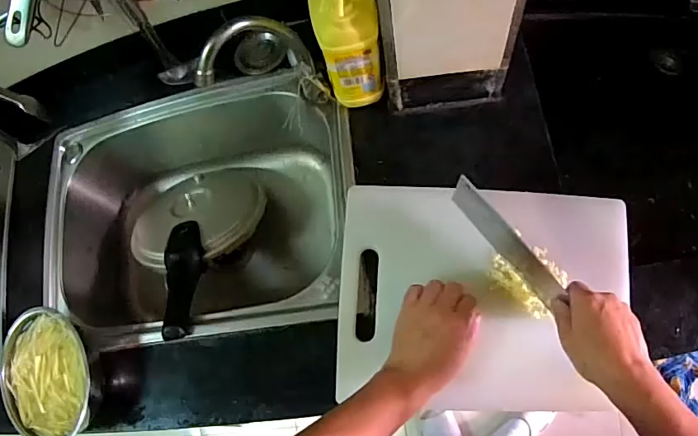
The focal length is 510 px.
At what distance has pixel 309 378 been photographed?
1.966 ft

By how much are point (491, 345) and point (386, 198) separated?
66.9 centimetres

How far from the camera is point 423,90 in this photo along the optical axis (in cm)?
64.5

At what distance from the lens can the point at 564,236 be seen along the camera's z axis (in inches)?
23.19

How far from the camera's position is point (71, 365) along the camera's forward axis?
595 mm

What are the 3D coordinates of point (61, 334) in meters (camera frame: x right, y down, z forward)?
(-0.410, 0.143, 0.615)

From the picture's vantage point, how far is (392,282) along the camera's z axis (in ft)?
1.988

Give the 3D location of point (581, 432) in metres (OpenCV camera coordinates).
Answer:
(0.593, 0.548, 1.121)

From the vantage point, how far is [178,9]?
0.710m

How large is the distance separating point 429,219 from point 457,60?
0.197 m

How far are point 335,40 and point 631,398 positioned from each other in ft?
1.521

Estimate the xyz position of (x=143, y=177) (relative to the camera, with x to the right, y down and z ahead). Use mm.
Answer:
(-387, -84, 896)

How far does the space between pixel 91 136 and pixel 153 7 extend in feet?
0.766

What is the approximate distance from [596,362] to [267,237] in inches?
24.11

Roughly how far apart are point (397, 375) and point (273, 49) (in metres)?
0.498

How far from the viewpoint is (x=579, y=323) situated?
1.438ft

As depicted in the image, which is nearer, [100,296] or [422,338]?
[422,338]

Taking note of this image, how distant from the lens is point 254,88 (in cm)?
71.6

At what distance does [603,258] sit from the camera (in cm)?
56.8
